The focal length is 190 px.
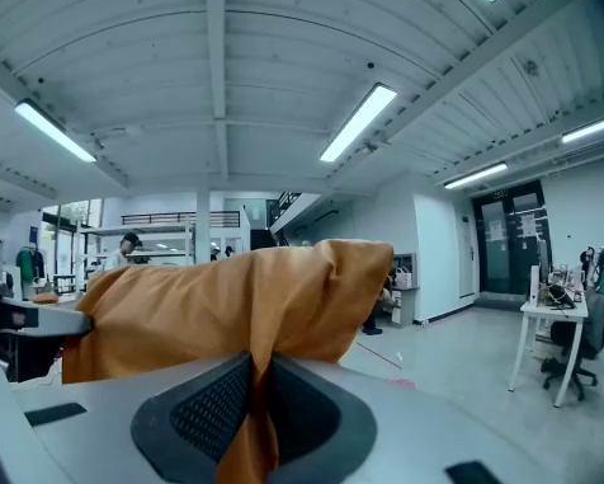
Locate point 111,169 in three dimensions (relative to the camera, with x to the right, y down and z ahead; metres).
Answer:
(-2.902, -1.236, 2.004)

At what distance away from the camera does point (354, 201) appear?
482.1 centimetres

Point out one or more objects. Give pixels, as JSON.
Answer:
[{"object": "orange pillow", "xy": [255, 414]}]

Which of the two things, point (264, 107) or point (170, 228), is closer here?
point (264, 107)

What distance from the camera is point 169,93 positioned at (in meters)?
1.307

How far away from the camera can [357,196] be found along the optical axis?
4.747 meters

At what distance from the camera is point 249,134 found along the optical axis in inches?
87.43

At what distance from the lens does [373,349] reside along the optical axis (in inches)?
95.04

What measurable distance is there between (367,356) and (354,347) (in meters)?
0.294

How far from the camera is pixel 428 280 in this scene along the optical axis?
332.6 cm

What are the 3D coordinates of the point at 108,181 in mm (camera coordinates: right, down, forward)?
(-3410, -1216, 2321)

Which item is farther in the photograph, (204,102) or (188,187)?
(188,187)

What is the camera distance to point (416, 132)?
2356 millimetres

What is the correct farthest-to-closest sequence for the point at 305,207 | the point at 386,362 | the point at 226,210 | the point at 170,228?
the point at 226,210, the point at 305,207, the point at 170,228, the point at 386,362

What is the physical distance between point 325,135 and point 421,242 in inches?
98.92

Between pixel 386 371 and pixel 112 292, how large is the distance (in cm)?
247.8

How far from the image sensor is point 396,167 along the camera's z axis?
3374mm

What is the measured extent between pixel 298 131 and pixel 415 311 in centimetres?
351.7
